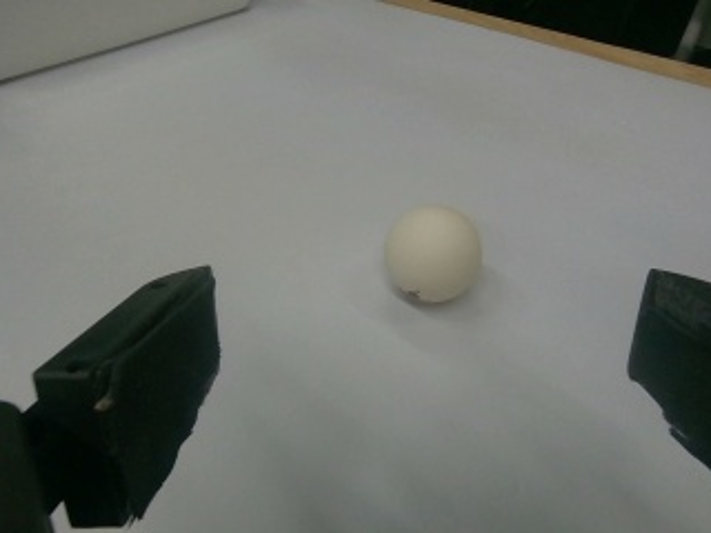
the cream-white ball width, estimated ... 0.038 meters.
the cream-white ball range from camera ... 0.186 meters.
